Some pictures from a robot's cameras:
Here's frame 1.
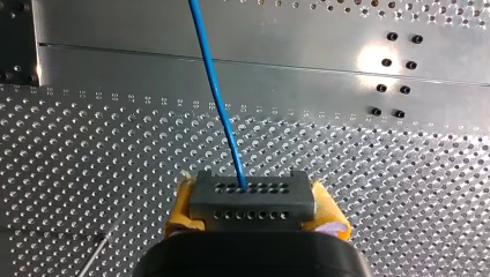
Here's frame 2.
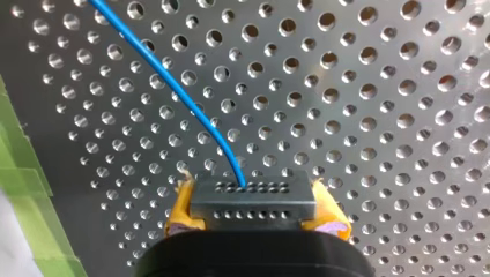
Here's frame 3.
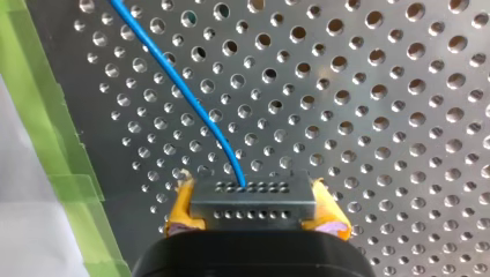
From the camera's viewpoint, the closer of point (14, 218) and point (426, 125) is point (426, 125).
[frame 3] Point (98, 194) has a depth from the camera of 278 mm.
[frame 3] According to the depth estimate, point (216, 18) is 198 mm from the camera.
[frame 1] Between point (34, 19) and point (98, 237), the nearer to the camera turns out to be point (34, 19).
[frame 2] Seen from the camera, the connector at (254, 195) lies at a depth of 114 mm.
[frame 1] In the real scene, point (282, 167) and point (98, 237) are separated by 279 mm, point to point.
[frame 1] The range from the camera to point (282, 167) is 463 mm.
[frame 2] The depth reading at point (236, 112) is 212 mm.
